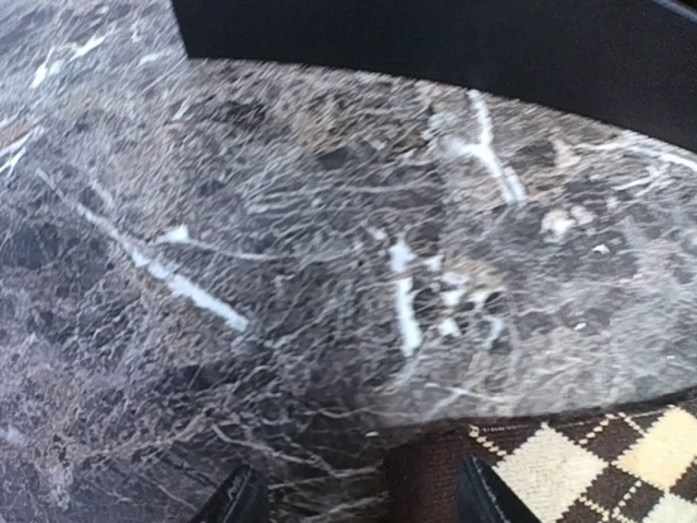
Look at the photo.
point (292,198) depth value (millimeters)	153
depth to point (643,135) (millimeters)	181
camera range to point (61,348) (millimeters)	129
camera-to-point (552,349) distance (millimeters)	142
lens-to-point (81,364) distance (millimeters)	128
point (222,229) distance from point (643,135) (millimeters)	205
